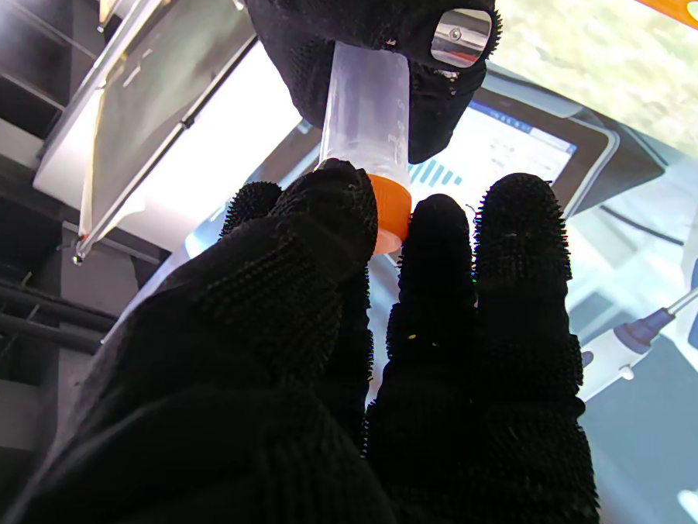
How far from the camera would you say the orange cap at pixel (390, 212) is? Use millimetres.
121 millimetres.

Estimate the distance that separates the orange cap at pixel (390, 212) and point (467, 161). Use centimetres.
74.2 centimetres.

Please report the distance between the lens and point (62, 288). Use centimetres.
255.1 centimetres.

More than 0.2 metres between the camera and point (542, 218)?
No.

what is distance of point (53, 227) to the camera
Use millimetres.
3018 millimetres.

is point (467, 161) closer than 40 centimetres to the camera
No.

